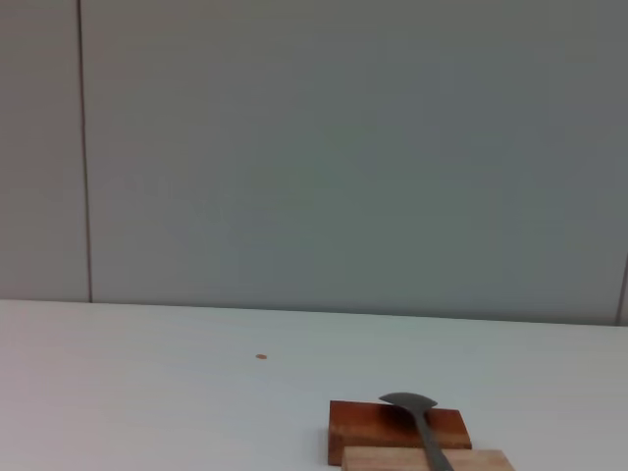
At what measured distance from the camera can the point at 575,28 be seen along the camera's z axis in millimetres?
403

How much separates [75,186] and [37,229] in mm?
43

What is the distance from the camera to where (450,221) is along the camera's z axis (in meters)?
0.439

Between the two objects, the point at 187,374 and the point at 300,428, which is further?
the point at 187,374

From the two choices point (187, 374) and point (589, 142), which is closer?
point (187, 374)

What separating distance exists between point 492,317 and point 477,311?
0.041ft

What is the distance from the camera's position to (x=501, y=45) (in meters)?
0.406

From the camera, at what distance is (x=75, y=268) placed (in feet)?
1.464

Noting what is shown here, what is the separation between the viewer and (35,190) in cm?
43.1

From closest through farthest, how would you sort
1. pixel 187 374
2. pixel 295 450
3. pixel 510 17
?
pixel 295 450
pixel 187 374
pixel 510 17

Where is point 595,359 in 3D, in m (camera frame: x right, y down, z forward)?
(0.186, 0.079, 0.390)

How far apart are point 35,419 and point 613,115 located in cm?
40.5

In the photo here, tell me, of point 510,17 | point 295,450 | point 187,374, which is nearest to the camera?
point 295,450

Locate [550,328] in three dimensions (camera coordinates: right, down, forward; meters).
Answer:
(0.179, 0.066, 0.443)

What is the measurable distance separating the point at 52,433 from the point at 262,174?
0.725ft

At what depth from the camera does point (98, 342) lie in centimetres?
38.1

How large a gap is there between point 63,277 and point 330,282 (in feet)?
0.652

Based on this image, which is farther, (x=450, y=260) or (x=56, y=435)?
(x=450, y=260)

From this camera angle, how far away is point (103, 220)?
17.24 inches

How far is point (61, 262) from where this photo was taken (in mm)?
445

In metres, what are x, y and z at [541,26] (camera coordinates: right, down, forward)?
(0.156, -0.141, 0.403)

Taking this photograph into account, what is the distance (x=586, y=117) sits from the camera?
0.420 meters

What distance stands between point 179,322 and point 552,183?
28.4cm
